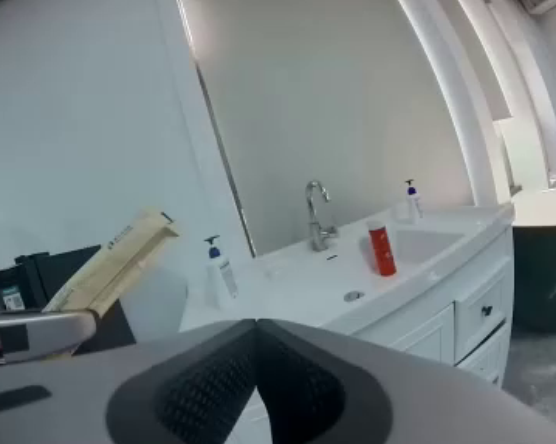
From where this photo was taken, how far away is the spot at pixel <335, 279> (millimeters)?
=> The spot at pixel <335, 279> sits about 787 mm away.
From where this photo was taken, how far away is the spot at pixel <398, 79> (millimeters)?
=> The spot at pixel <398, 79> sits about 1135 mm away.
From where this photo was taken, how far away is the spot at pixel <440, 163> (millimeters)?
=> The spot at pixel <440, 163> sits about 1226 mm away.
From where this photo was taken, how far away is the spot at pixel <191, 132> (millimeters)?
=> The spot at pixel <191, 132> sits about 765 mm away.
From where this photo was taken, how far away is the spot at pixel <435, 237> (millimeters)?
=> The spot at pixel <435, 237> sits about 687 mm away.
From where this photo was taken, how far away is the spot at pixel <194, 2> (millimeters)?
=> The spot at pixel <194, 2> sits about 847 mm away.
